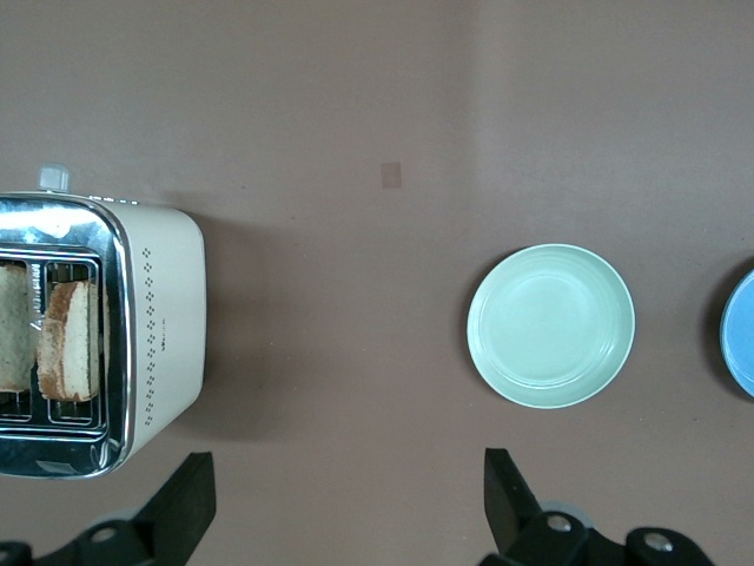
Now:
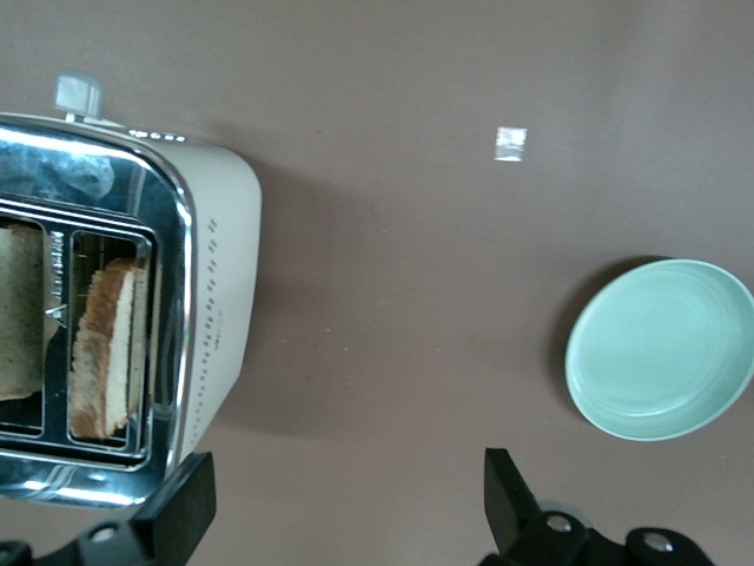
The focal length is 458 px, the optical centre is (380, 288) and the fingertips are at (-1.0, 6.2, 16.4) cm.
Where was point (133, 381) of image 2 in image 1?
[93, 370]
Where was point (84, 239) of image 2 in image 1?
[57, 272]
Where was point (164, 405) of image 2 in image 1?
[116, 387]
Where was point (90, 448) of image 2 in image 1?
[65, 426]
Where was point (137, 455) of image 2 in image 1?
[100, 430]
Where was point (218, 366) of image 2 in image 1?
[169, 366]
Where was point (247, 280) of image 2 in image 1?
[195, 302]
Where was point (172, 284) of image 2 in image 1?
[115, 293]
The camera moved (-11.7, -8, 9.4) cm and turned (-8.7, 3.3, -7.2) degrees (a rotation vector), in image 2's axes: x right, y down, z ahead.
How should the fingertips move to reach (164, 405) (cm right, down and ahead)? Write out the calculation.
Same point in image 1: (116, 387)
Lens distortion: small
Corrected for the turn = (116, 387) rotated by (8.7, -3.3, 7.2) degrees = (78, 282)
Shift in y = 282 - 405 = -123 px
Pixels from centre = 282 - 288 = -6 px
Depth = (focal length * move down - pixels from centre * move ahead) / shift = (458 * (-8) - (-6) * 9.4) / (-123) = (-3664 - (-56.4)) / (-123) = -3607.6 / (-123) = 29.3 cm
Right of the camera ~ -14.0 cm
Down from the camera ~ 7.5 cm
From the fingertips = (right, down, depth) - fingertips = (-14.0, 7.5, 29.3) - (-1.0, 6.2, 16.4) = (-13.0, 1.3, 12.9) cm
Between the fingers? no
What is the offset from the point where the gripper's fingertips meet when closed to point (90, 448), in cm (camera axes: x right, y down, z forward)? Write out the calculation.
Same point in image 1: (65, 426)
Lens distortion: small
Corrected for the turn = (65, 426) rotated by (8.7, -3.3, 7.2) degrees = (23, 315)
Shift in y = 315 - 448 = -133 px
Pixels from centre = 315 - 288 = 27 px
Depth = (focal length * move down - pixels from centre * move ahead) / shift = (458 * (-8) - 27 * 9.4) / (-133) = (-3664 - 253.8) / (-133) = -3917.8 / (-133) = 29.5 cm
Right of the camera ~ -19.0 cm
Down from the camera ~ 10.4 cm
From the fingertips = (right, down, depth) - fingertips = (-19.0, 10.4, 29.5) - (-1.0, 6.2, 16.4) = (-18.0, 4.2, 13.1) cm
Between the fingers? no
